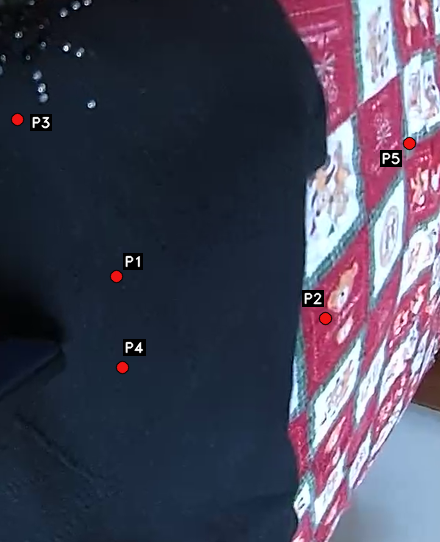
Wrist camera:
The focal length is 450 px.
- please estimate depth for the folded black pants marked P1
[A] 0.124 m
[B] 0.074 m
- [A] 0.124 m
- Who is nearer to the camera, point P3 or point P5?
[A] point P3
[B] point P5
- [A] point P3
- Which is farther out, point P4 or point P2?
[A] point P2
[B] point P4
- [A] point P2
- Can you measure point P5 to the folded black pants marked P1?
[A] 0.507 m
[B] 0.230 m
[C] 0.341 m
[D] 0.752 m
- [C] 0.341 m
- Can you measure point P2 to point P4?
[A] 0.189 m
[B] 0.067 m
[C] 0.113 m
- [A] 0.189 m
